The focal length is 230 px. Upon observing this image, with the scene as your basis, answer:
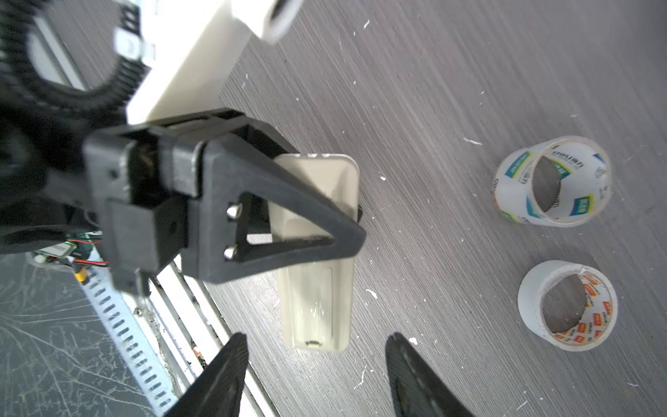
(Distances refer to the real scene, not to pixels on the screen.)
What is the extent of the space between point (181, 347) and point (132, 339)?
0.206ft

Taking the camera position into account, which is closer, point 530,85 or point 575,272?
point 575,272

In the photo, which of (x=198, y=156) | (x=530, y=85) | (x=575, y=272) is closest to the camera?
(x=198, y=156)

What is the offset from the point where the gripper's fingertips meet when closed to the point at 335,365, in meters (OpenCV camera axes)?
(0.023, 0.132, 0.201)

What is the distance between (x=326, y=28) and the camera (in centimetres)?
28.8

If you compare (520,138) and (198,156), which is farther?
(520,138)

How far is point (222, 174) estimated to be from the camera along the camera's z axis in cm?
8.9

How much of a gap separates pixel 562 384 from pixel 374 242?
28.6cm

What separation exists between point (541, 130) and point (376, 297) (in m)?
0.28

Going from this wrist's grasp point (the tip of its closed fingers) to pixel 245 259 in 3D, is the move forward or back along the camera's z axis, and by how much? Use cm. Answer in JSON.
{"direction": "forward", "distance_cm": 2.0}

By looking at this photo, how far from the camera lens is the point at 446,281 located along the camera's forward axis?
0.952 ft

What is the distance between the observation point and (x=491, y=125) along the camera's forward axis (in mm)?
285

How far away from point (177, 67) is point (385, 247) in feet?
0.86

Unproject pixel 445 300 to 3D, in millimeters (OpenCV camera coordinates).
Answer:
(159, 104, 291)

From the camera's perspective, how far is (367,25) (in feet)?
0.94

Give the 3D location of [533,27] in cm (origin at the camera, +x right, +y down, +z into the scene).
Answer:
(26.1, -20.8, 28.2)

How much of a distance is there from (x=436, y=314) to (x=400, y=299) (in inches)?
1.89

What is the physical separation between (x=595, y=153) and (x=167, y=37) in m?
0.37

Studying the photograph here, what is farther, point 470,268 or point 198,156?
point 470,268

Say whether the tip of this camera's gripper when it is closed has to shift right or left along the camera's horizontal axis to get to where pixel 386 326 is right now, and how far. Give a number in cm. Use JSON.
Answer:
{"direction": "right", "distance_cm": 8.6}

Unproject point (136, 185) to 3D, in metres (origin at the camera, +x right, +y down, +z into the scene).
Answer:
(-0.062, -0.009, 0.079)

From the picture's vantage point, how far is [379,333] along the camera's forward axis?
0.29 m

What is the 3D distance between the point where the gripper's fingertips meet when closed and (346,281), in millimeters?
49

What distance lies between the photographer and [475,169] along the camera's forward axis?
0.941 feet

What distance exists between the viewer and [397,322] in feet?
0.96

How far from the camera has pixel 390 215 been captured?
0.29 meters

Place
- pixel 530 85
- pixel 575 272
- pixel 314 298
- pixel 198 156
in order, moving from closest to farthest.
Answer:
pixel 198 156 < pixel 314 298 < pixel 575 272 < pixel 530 85
